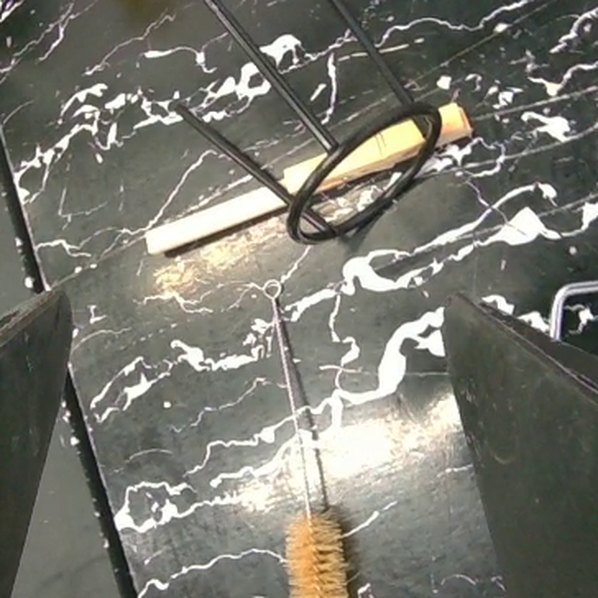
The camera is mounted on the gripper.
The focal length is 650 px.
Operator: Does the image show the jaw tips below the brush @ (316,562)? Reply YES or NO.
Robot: NO
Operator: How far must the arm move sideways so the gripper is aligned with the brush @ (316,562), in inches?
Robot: 1.0 inches to the right
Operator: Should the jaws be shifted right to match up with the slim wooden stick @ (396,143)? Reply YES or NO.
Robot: YES
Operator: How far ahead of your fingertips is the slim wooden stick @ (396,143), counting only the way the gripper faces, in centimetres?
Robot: 14.0 centimetres
